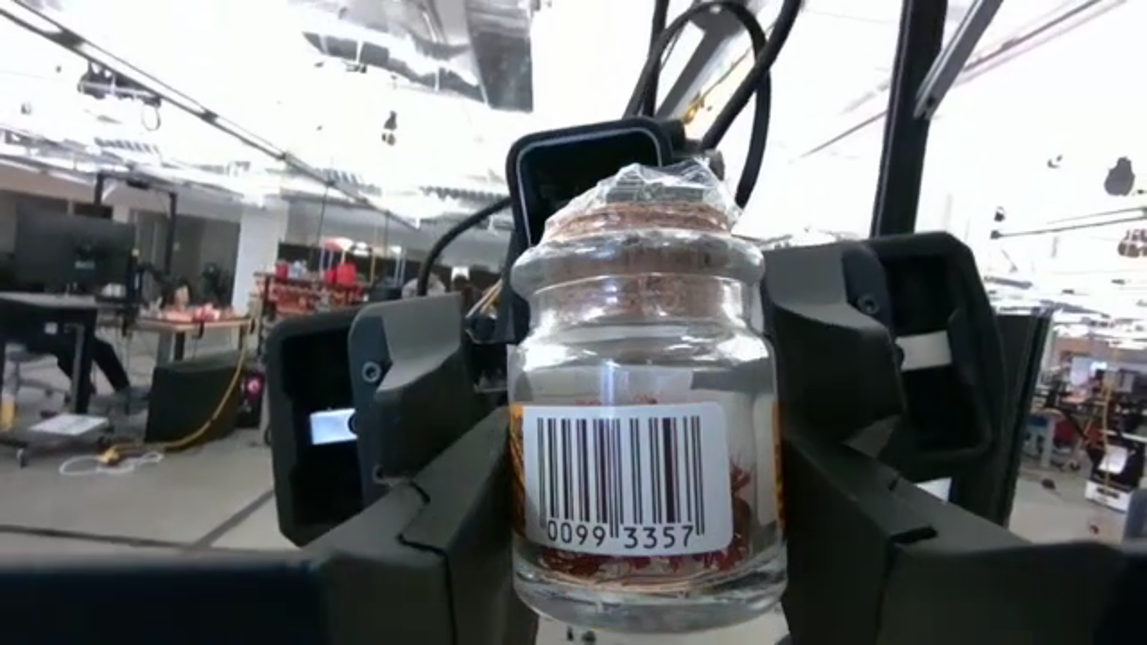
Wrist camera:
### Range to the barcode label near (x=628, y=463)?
7.6 cm

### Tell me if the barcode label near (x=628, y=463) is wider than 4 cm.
No

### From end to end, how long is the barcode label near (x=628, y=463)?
2.8 cm

